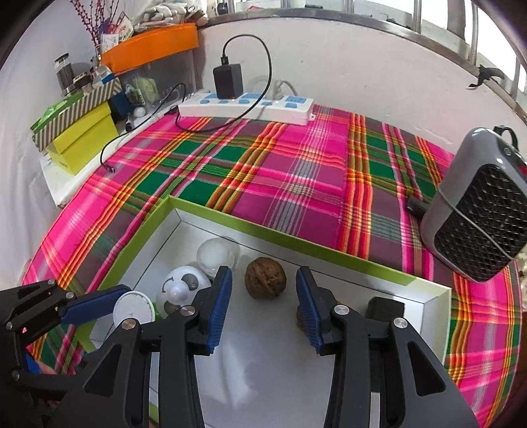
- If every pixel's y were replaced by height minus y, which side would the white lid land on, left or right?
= left
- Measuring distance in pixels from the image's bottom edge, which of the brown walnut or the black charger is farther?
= the black charger
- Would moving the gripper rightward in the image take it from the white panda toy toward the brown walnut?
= yes
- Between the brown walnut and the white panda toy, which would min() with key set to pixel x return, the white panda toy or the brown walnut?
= the white panda toy
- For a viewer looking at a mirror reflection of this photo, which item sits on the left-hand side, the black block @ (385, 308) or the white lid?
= the black block
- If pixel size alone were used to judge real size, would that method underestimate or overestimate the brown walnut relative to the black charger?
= overestimate
